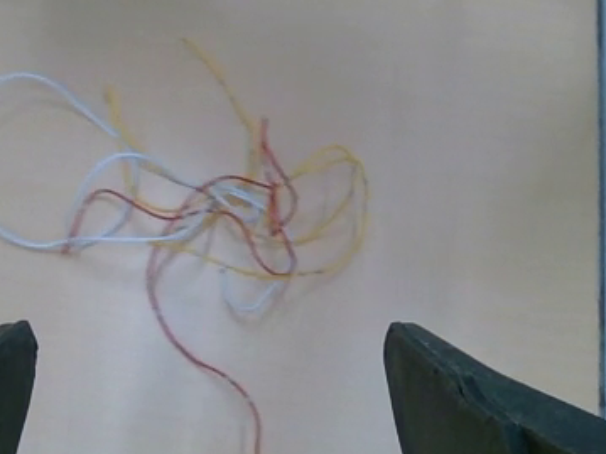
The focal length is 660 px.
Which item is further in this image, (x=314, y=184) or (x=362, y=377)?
(x=314, y=184)

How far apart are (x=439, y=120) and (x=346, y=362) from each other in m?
0.149

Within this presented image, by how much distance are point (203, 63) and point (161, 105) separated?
0.037 metres

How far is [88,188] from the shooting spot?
33.8cm

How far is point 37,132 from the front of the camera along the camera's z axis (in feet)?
1.136

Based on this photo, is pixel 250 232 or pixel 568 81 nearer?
pixel 250 232

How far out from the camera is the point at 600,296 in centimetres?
35.5

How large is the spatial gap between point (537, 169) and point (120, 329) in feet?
0.789

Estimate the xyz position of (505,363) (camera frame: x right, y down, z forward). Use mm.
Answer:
(99, 68, 333)

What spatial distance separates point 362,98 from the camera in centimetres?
38.1

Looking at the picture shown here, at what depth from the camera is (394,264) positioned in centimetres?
34.5

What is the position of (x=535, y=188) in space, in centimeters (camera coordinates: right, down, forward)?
(12.6, -2.1, 37.4)

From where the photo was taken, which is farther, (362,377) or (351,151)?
(351,151)

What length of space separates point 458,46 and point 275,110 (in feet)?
0.388

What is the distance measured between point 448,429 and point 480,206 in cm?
26.9

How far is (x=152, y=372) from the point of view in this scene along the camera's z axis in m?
0.307

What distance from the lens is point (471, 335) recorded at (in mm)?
336

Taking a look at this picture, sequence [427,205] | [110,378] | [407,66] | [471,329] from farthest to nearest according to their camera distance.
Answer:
[407,66]
[427,205]
[471,329]
[110,378]

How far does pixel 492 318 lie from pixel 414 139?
10.6 centimetres

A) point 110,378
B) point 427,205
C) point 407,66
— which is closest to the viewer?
point 110,378

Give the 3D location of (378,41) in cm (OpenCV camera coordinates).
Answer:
(4.3, -10.8, 39.8)

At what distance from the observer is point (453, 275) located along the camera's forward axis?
347mm

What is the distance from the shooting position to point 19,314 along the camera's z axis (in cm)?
30.8
